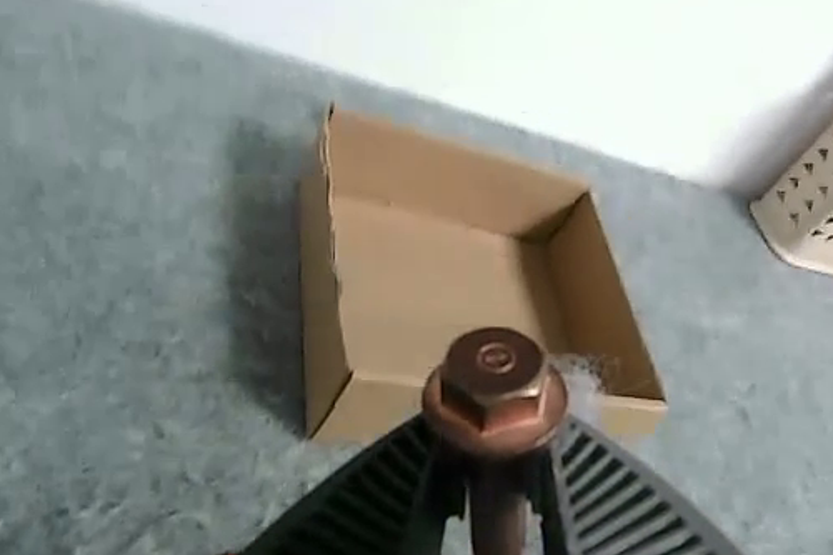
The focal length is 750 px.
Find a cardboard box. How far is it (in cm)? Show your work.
Position in the image: (433, 240)
Opposite edges: (302, 276), (615, 268)
Apparent size = √((615 − 302)² + (276 − 268)²) = 313 px
Physical size ≈ 16.1 cm
Distance from the camera = focal length × physical size ÷ apparent size = 750 × 16.1 ÷ 313 = 38.6 cm
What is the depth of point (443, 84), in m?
0.49
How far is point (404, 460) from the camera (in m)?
0.11
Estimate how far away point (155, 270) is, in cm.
30.7
